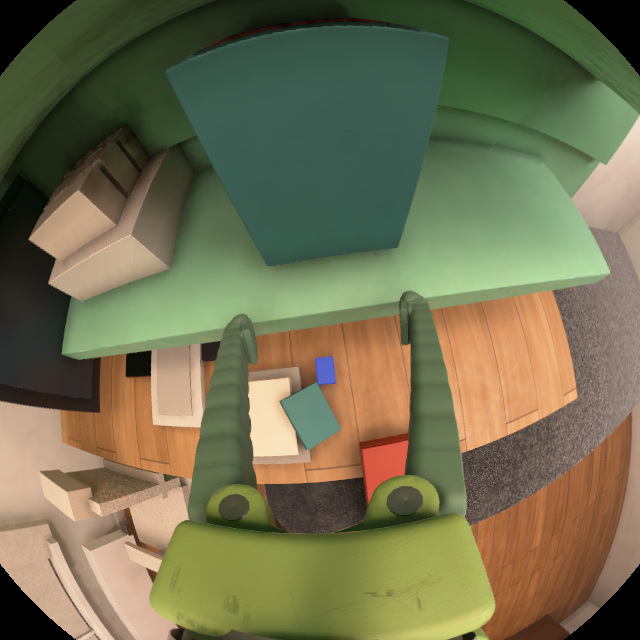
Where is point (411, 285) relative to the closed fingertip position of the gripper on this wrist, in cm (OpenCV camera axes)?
(9.5, -4.0, 1.9)

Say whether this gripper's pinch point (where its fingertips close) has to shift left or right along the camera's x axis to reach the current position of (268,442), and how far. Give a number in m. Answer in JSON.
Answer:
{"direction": "left", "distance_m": 0.116}

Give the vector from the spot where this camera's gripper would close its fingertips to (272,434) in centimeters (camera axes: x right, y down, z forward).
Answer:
(-10.7, 24.2, 23.7)

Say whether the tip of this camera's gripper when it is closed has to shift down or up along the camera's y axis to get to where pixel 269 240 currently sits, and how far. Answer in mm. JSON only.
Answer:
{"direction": "up", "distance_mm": 77}

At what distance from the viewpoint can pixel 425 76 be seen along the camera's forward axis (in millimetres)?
77

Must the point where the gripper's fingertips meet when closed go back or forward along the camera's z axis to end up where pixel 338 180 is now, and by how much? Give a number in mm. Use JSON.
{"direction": "back", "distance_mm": 74}

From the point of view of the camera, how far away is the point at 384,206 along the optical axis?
0.191 meters

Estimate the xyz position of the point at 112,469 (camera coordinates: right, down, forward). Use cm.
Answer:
(-83.4, 60.1, 58.3)

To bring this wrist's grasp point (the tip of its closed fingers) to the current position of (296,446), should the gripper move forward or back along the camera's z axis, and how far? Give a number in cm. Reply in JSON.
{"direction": "forward", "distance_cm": 22.5}

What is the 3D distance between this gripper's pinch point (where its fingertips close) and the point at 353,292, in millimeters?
49

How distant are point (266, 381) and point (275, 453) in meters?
0.160

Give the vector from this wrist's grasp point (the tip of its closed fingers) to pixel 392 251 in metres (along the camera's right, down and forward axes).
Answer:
(0.079, -0.082, 0.034)

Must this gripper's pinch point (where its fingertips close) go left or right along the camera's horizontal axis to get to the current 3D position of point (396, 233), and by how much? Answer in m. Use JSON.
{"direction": "right", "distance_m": 0.073}

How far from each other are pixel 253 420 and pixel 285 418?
0.073 m

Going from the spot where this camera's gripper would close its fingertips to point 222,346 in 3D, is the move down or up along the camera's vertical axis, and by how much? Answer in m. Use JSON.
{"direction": "down", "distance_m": 0.019}

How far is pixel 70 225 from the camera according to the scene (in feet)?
0.592

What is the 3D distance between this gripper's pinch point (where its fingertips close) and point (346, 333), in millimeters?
344

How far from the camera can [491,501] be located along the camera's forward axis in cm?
39.3

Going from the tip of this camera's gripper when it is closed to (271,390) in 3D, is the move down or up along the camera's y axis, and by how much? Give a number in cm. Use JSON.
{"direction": "down", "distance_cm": 15.0}

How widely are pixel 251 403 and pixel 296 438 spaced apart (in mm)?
124
